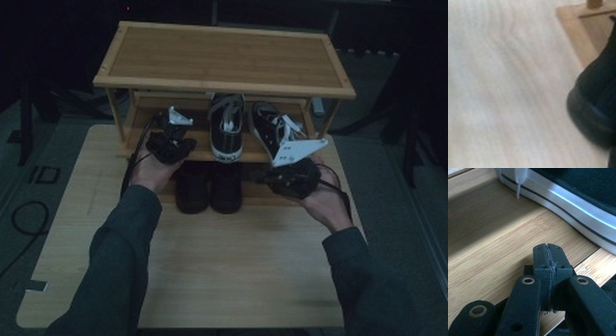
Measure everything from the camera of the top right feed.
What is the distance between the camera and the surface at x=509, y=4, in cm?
46.5
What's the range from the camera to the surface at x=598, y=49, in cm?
40.6
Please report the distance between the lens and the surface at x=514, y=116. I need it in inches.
14.3
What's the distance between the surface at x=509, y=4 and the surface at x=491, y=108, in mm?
154
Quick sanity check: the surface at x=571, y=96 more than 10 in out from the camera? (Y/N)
Y
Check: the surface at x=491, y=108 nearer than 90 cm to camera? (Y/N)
Y
